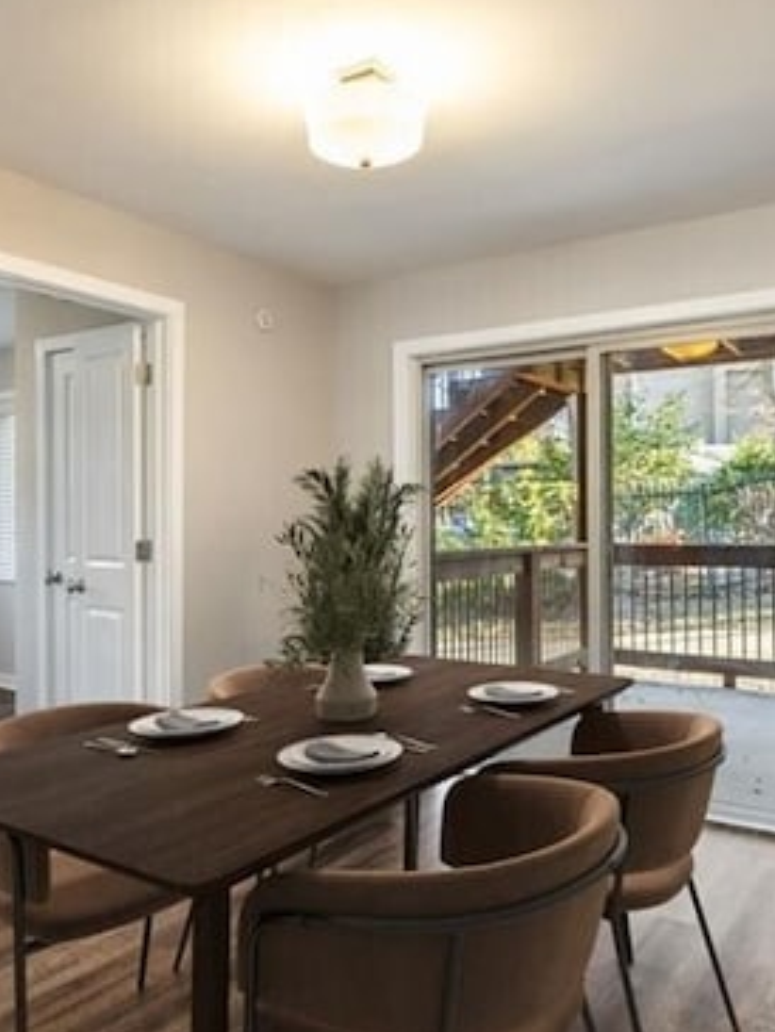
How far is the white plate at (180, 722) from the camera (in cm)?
195.7
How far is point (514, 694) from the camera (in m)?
2.211
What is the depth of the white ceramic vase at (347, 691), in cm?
205.1
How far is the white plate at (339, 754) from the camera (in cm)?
168.2
